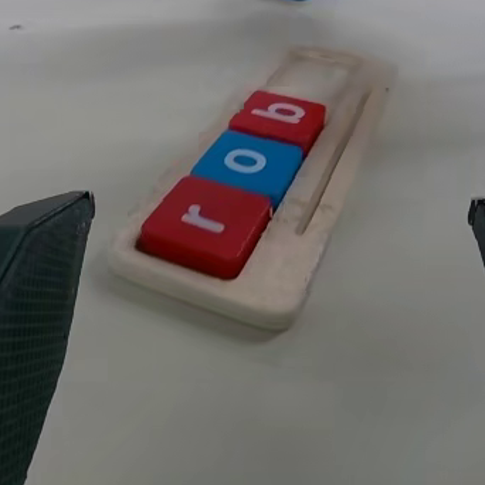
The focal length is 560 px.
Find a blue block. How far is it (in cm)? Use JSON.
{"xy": [251, 163], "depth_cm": 19.7}
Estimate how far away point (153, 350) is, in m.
0.149
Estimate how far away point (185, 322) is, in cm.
15.8
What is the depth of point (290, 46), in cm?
30.0
